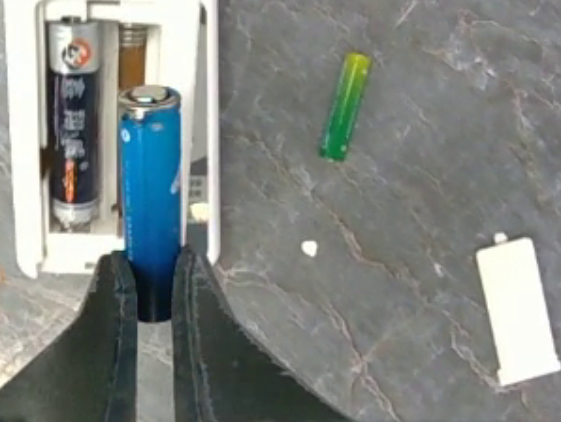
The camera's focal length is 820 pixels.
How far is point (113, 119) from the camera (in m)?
0.16
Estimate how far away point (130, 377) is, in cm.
9.0
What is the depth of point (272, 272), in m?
0.34
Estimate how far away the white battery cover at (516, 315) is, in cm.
35.8
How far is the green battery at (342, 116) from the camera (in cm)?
32.3
